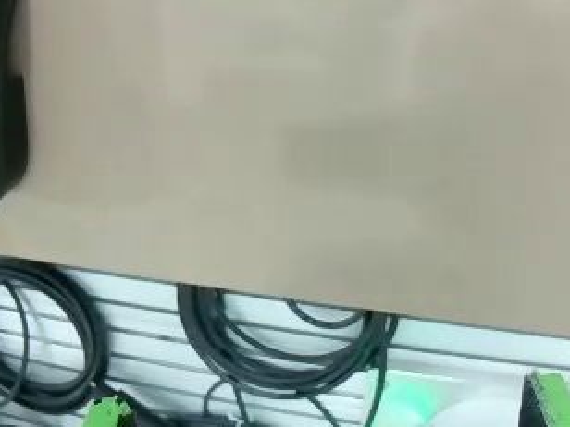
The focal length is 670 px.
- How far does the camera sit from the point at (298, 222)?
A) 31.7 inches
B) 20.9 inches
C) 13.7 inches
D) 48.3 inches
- C
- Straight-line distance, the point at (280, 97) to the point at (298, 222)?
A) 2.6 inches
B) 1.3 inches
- A
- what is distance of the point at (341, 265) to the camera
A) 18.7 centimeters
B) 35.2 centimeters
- B
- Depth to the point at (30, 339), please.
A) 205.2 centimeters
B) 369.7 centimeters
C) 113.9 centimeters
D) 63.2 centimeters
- D
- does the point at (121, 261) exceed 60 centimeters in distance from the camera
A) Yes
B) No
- B
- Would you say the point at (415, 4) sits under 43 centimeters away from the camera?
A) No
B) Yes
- B
